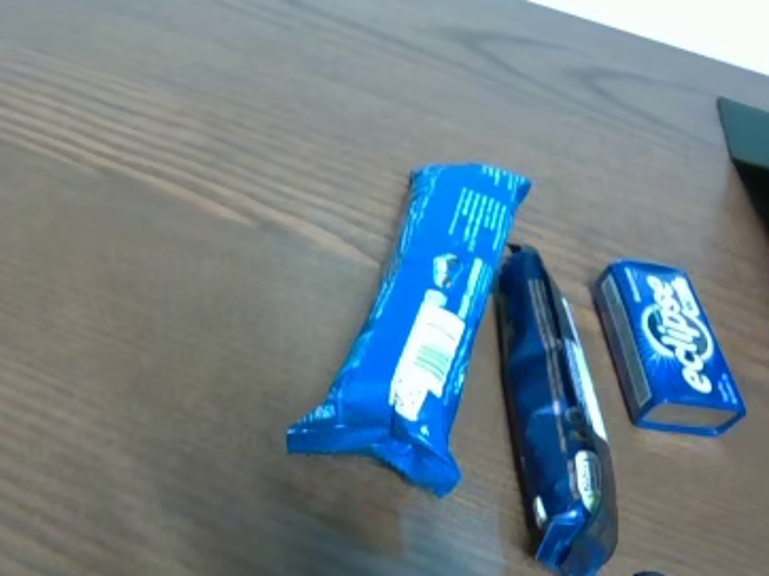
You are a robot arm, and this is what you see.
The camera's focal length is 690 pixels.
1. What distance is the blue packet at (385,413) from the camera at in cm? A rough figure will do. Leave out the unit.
22
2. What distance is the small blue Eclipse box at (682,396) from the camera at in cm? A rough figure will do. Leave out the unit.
27
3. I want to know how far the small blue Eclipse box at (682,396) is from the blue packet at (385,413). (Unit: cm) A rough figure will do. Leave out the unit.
13
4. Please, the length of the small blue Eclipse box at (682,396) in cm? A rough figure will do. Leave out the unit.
8
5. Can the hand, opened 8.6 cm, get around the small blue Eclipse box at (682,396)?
yes
